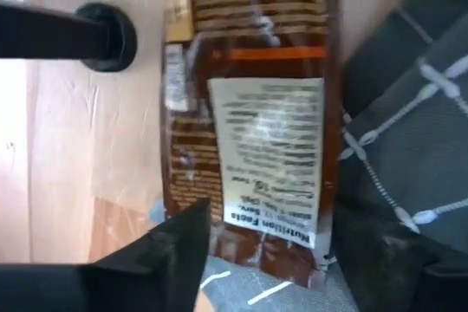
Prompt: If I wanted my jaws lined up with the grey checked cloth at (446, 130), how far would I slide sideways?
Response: Right 1.7 in

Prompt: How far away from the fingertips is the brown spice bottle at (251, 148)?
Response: 1.2 in

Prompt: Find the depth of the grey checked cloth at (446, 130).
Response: 2.9 in

